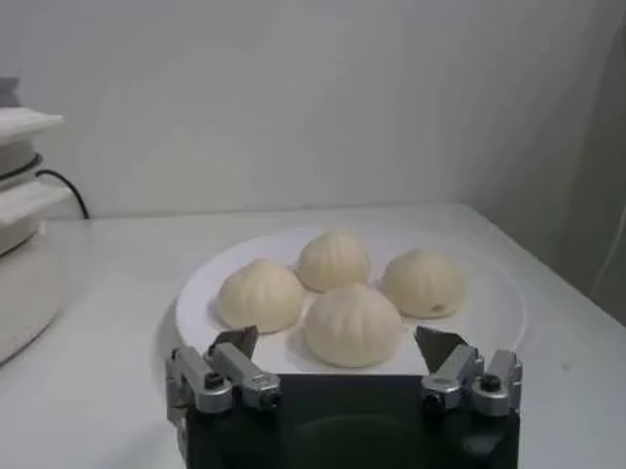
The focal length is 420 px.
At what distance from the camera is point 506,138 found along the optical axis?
64.8 centimetres

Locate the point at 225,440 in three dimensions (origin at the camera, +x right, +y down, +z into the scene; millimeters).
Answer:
(-27, 64, 129)

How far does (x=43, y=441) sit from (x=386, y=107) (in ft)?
1.83

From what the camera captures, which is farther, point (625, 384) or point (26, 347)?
point (26, 347)

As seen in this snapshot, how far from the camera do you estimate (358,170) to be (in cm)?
65.7

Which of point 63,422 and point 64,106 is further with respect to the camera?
point 64,106

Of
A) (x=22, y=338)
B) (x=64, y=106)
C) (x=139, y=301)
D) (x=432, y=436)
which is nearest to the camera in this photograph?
(x=432, y=436)

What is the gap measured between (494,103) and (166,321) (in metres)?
0.55

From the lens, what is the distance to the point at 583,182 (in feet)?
2.24

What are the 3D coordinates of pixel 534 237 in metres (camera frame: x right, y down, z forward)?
(0.385, 0.005, 0.717)

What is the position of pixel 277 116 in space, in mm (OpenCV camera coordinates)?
(-53, -175, 620)

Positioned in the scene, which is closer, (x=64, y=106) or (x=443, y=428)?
(x=443, y=428)

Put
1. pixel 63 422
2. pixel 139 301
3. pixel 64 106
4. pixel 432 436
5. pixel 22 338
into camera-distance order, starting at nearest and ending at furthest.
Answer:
pixel 432 436 < pixel 63 422 < pixel 22 338 < pixel 139 301 < pixel 64 106

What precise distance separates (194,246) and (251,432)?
478 millimetres

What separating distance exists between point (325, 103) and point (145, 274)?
1.132 feet

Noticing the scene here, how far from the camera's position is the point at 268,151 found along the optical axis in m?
0.64

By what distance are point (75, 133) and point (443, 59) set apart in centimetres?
54.7

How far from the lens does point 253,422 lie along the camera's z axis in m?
0.14

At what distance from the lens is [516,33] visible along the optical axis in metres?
0.59

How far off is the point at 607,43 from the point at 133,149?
2.355ft

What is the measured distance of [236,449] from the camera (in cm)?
12.5

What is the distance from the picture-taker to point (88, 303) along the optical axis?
46.0cm

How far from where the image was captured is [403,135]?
0.64m
